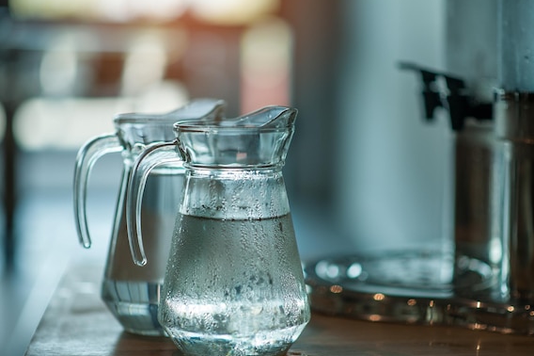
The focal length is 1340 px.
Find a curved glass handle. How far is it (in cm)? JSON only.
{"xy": [137, 192], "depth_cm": 115.1}
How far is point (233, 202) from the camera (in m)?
1.095
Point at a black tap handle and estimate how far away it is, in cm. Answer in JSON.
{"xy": [448, 97], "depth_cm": 137.4}
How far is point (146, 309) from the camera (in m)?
1.194
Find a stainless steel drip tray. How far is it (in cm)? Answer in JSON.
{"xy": [393, 284], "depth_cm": 135.0}
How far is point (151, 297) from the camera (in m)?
1.190
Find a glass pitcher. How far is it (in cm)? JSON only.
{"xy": [228, 240], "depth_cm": 108.5}
